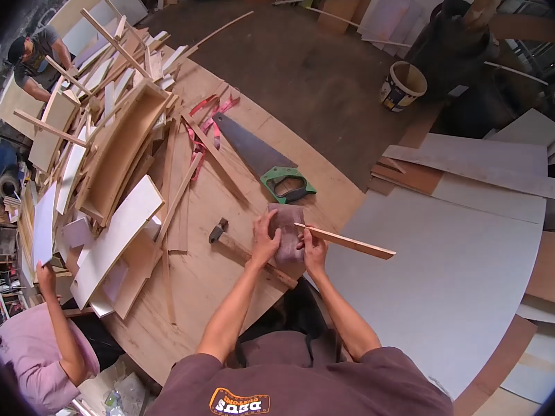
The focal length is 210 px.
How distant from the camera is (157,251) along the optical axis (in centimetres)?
63.6

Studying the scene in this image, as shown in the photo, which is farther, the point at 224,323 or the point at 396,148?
the point at 396,148

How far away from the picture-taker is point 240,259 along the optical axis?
0.65m

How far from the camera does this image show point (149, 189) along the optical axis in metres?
0.55

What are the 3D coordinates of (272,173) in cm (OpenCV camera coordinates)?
(-1.5, -10.7, 66.7)

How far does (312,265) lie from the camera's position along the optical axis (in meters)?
0.55

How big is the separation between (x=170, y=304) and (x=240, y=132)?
26.08 inches

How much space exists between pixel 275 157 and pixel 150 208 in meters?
0.42

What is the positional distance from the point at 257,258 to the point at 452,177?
3.902ft

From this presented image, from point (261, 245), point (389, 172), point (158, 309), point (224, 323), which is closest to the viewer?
point (224, 323)

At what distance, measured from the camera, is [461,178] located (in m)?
0.88

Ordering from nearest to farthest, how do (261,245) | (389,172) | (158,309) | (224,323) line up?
(224,323) < (261,245) < (158,309) < (389,172)

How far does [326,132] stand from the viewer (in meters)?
1.55

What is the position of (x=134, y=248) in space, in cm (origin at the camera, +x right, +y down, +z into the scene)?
(-50.4, 14.8, 62.1)

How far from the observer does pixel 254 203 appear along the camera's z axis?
0.67 metres

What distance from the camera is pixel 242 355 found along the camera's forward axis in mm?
476

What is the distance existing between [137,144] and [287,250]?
585 millimetres

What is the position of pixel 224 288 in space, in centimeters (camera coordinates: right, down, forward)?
(-17.6, 26.5, 65.3)

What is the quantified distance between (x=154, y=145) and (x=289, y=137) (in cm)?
50.1

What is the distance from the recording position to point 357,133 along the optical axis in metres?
1.50

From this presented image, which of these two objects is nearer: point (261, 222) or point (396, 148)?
point (261, 222)

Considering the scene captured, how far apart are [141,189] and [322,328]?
697 mm

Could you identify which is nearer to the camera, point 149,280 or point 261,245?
point 261,245
